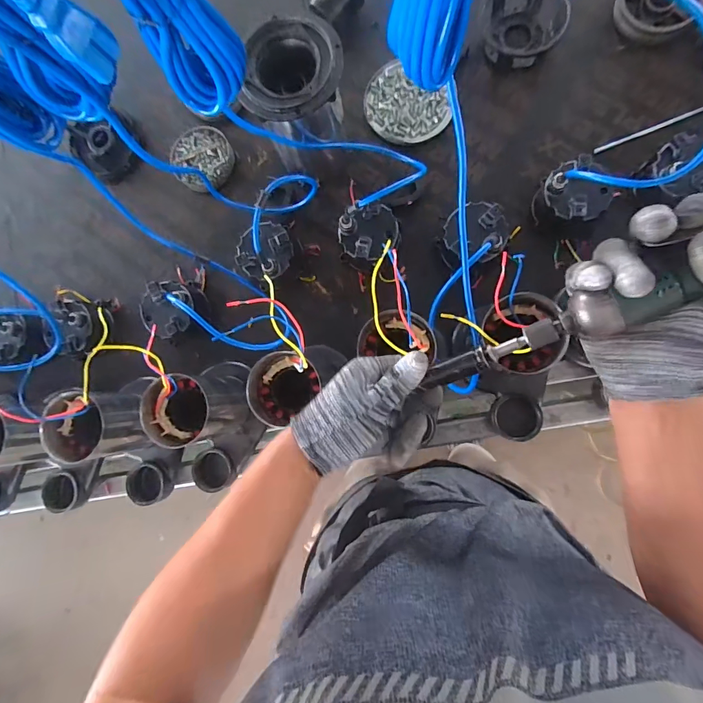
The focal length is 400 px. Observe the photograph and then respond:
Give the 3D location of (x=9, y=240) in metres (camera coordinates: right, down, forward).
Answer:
(-0.638, -0.207, 0.752)

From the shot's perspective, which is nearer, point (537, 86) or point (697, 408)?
point (697, 408)

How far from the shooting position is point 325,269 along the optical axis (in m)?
0.674

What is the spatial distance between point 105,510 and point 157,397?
1.372m

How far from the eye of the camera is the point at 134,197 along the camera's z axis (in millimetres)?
732

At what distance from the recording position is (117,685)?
292mm

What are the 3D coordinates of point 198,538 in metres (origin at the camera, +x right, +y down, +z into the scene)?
(-0.126, 0.154, 0.332)

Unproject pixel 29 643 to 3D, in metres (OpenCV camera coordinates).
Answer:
(-1.170, 1.060, 1.464)

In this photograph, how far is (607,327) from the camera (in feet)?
0.917

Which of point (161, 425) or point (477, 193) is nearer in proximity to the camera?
point (161, 425)

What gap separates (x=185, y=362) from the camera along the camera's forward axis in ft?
2.168

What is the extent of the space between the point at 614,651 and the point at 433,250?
0.533 m

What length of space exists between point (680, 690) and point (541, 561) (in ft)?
0.456

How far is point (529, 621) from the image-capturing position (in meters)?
0.260

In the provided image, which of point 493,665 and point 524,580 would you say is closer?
point 493,665

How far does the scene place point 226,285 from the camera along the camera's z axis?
27.98 inches

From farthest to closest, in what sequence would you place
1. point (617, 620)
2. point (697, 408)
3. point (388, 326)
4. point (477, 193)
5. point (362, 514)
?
1. point (477, 193)
2. point (388, 326)
3. point (362, 514)
4. point (697, 408)
5. point (617, 620)

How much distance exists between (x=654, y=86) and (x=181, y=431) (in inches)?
33.48

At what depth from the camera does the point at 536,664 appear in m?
0.228

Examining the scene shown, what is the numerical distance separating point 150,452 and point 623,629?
66.5 cm

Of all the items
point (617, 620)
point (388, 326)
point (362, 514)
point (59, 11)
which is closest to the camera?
point (59, 11)

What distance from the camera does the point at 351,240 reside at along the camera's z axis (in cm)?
60.0

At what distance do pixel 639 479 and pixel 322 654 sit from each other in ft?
0.888
